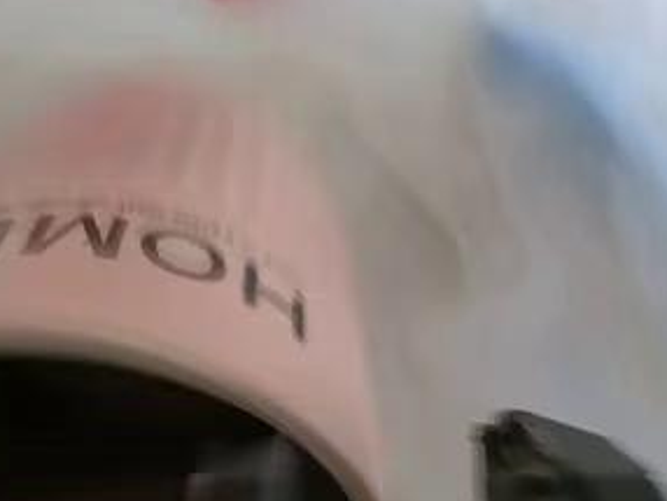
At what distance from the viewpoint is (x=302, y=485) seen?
0.089 m

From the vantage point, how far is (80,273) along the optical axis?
0.098 m

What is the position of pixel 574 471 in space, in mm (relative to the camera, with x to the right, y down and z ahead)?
(21, 19, 78)

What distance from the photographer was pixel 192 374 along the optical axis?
8.9 centimetres

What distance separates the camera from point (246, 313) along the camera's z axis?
4.07 inches

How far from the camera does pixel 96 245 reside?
0.349ft

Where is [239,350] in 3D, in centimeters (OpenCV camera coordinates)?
(-1.0, 1.1, 9.5)

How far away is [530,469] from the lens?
0.274 feet

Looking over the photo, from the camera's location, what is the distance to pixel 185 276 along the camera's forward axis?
105 millimetres

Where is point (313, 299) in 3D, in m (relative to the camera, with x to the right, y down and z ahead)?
(-0.003, 0.007, 0.123)

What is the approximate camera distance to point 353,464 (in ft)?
0.309

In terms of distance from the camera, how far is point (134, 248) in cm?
10.8
